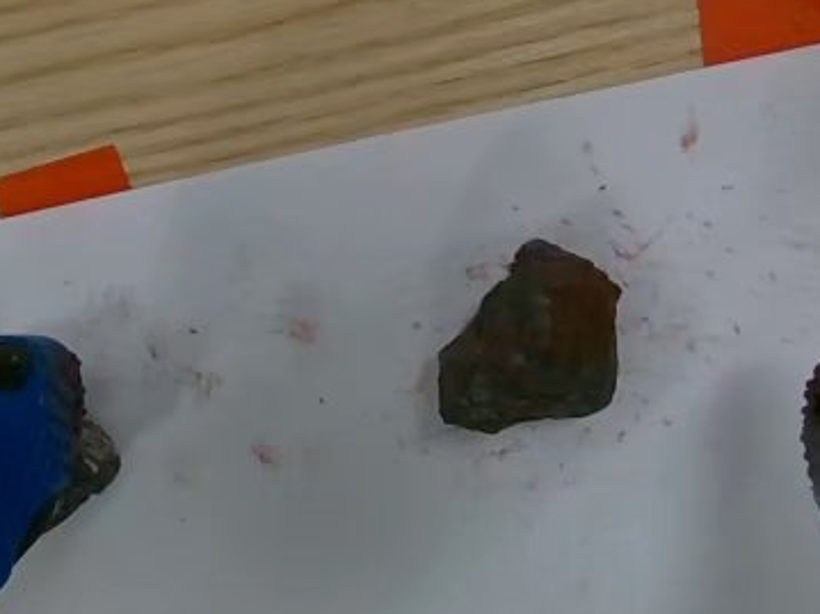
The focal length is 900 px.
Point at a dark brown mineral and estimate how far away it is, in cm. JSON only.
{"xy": [531, 359], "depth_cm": 12.0}
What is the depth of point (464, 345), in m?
0.127
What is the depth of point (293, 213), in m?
0.131
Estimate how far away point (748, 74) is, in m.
0.123
